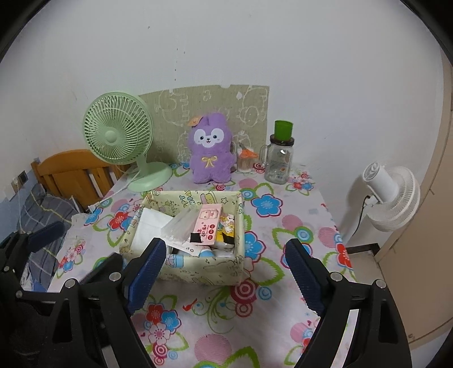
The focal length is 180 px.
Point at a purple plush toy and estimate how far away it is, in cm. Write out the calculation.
Location: (213, 160)
Opposite edges: (190, 150), (230, 146)
Span in pixels = sqrt((230 - 190)**2 + (150 - 146)**2) = 40 px
Physical span ~ 12.1 cm
Distance = focal length * physical span / span in pixels = 180 * 12.1 / 40 = 54.5 cm
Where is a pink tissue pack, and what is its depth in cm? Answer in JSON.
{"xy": [206, 224], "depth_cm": 29.6}
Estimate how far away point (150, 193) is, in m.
0.349
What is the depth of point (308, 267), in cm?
7.9
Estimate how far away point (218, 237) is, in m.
0.288
